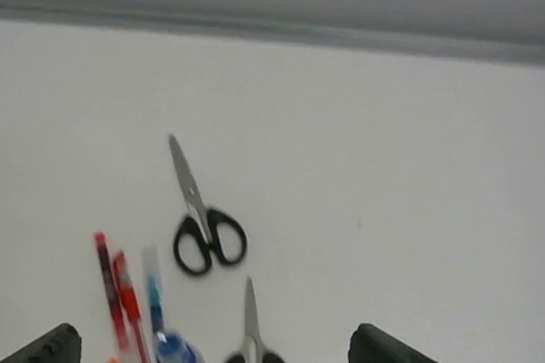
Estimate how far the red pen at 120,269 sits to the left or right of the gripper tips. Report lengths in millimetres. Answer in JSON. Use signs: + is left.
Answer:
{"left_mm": 83}
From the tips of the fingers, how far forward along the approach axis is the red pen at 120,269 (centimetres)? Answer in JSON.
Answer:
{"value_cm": 20.4}
